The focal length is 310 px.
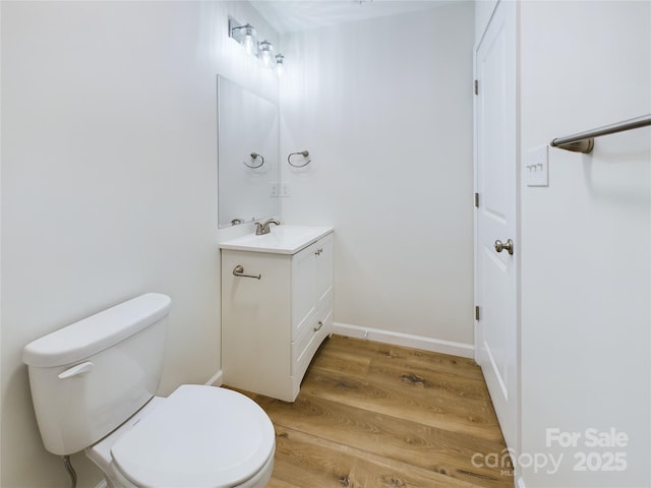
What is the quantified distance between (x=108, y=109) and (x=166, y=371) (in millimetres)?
1138

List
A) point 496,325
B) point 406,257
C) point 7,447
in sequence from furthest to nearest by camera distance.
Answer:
point 406,257, point 496,325, point 7,447

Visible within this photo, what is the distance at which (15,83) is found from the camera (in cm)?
85

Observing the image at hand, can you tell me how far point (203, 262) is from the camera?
164 cm

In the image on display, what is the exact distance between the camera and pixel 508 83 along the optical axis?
1.26m

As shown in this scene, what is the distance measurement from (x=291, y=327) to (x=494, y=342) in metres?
1.07

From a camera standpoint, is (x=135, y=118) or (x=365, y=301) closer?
(x=135, y=118)

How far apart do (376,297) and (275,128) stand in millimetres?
1538

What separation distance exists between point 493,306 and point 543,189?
2.73 ft

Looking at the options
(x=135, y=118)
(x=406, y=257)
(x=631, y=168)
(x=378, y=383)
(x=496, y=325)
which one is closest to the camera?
(x=631, y=168)

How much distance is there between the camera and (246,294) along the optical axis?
5.72 ft

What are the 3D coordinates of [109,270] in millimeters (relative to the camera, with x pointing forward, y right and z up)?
(1133, -802, -100)

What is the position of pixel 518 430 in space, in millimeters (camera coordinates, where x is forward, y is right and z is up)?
(1189, 751, -728)

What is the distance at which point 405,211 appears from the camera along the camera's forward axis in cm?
223

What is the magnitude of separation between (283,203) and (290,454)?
172 centimetres

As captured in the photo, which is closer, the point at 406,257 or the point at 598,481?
the point at 598,481

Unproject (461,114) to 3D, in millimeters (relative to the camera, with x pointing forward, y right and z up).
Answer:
(2043, 909, 868)

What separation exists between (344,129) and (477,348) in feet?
5.95

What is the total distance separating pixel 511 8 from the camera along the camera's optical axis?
3.86ft

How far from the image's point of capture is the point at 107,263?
1.13m

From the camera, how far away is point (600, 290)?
0.68 m

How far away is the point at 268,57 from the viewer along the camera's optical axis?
7.00 feet

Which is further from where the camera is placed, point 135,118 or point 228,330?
point 228,330
